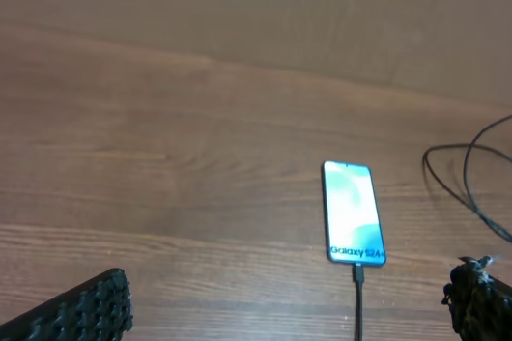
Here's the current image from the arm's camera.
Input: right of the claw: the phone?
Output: yes
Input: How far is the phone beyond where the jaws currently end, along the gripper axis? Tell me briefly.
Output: 291mm forward.
